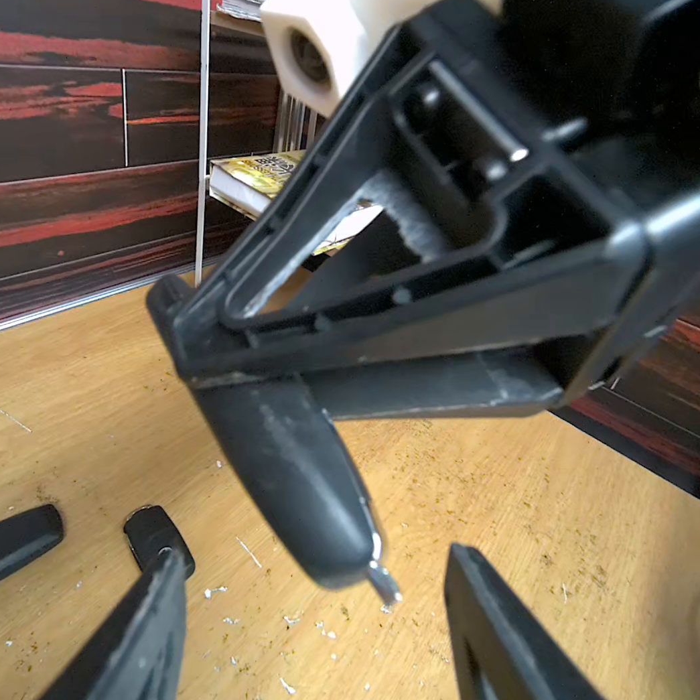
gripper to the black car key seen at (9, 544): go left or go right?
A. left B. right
A
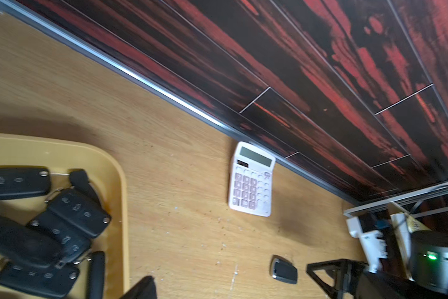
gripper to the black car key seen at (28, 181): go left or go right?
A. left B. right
A
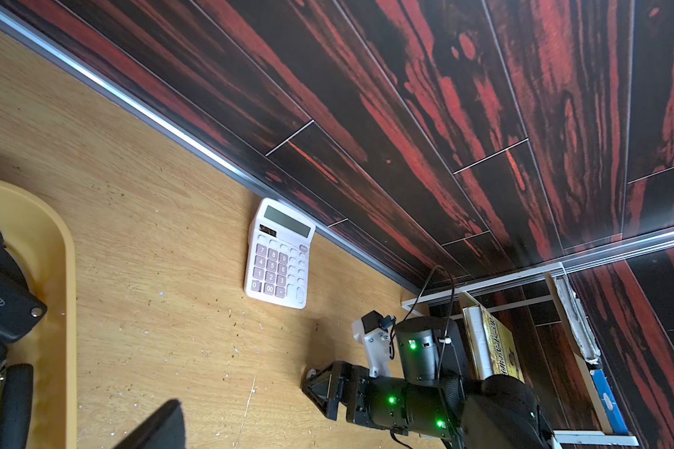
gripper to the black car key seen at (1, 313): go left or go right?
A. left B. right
A
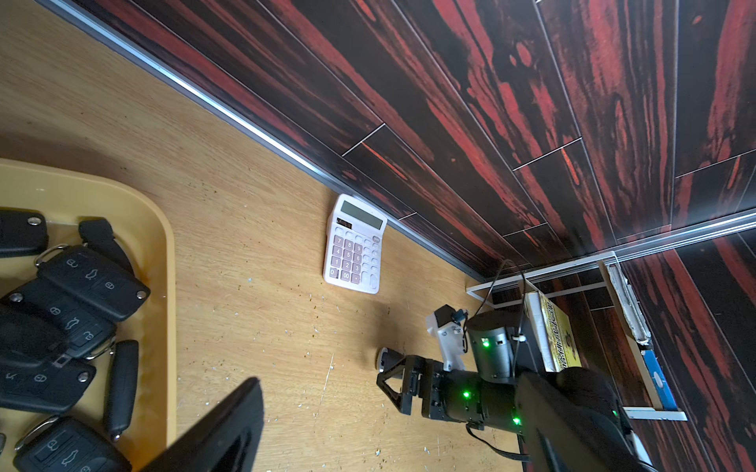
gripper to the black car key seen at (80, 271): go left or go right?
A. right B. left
B
